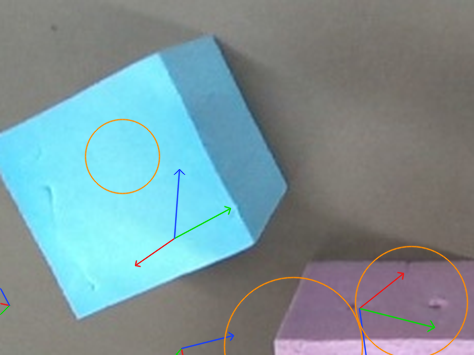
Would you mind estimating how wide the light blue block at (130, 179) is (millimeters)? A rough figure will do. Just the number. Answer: 79
